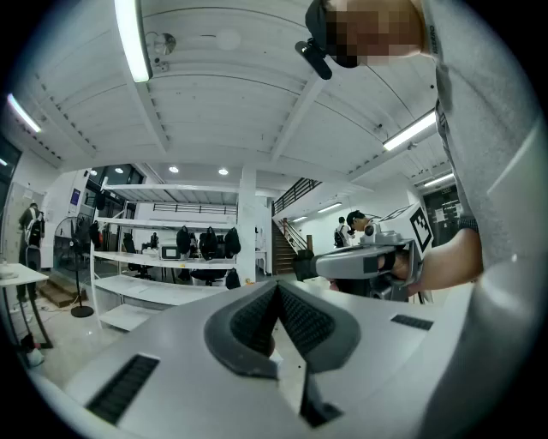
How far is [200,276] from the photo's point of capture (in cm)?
191.4

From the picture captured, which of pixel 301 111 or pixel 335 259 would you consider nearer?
pixel 335 259

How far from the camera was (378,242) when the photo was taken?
0.507ft

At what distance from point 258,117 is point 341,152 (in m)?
1.68

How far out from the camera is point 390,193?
2.85 metres

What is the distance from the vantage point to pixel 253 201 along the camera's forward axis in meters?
1.99

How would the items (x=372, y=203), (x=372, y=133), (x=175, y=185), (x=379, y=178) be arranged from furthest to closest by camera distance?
1. (x=372, y=203)
2. (x=379, y=178)
3. (x=372, y=133)
4. (x=175, y=185)

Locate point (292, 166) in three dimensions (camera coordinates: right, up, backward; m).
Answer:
(0.361, 1.044, -2.488)

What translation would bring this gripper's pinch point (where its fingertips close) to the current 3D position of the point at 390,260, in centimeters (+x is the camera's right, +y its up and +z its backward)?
(13.0, 0.3, -1.0)

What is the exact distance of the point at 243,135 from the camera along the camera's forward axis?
6.143 ft

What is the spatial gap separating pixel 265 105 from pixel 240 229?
1.62 metres

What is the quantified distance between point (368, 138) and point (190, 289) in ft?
11.94

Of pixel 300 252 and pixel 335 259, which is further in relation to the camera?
pixel 300 252

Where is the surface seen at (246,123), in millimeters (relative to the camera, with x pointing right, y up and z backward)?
(-418, 1410, -1630)

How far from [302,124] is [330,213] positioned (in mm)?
3963

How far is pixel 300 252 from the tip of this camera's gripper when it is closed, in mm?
2192

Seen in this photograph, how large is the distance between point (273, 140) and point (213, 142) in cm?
104.9

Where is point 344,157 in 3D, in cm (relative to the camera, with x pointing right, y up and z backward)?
(145.8, 127.1, -234.5)

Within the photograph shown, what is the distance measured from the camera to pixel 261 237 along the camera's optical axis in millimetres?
4167

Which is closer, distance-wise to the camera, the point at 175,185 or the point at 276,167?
the point at 175,185

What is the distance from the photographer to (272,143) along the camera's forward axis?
2076mm

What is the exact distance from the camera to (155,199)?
5.089 ft

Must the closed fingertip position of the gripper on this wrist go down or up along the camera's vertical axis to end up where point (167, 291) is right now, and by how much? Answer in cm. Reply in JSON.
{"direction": "down", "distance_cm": 84.0}

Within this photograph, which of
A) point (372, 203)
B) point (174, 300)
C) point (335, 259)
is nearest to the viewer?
point (335, 259)

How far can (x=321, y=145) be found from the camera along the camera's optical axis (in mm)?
2073

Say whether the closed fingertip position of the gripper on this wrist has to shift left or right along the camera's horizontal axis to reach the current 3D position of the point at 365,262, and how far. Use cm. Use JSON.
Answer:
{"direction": "right", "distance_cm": 8.8}

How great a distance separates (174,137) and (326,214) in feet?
17.52
